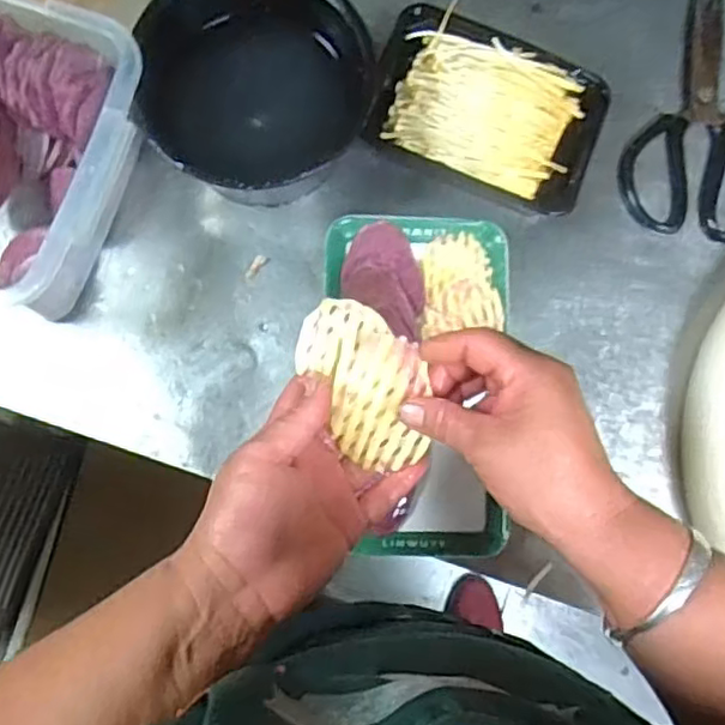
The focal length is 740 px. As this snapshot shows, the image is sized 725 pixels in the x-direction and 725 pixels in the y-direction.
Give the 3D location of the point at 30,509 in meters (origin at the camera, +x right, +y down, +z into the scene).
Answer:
(-0.451, 0.201, 1.013)

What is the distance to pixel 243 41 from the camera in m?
0.568

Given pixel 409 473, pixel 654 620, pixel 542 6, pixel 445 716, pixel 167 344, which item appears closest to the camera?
pixel 445 716

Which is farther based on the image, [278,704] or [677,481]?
[677,481]

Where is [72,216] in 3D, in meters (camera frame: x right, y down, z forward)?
(-0.188, -0.095, 0.489)

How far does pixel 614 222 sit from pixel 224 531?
1.354 feet

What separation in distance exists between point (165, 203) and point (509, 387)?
0.349 metres

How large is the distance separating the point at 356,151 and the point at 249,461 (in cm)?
32.6

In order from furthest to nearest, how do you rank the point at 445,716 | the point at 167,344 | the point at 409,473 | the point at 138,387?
the point at 138,387 → the point at 167,344 → the point at 409,473 → the point at 445,716

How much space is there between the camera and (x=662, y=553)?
33.4 centimetres

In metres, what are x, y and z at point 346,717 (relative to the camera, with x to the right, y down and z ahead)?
(-0.005, 0.115, 0.237)

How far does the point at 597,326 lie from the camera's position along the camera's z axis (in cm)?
58.8

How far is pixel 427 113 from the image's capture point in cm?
57.7

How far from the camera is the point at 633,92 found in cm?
61.7

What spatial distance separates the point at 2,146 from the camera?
575 millimetres

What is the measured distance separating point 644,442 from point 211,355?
34.2 centimetres

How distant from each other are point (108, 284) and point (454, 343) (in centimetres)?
31.7

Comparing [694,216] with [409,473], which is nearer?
[409,473]

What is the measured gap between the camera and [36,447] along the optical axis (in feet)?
3.173

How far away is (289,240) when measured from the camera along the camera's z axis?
1.939ft

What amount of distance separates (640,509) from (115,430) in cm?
62.2

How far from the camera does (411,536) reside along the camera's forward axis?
53.2cm

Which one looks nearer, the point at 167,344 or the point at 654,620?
the point at 654,620
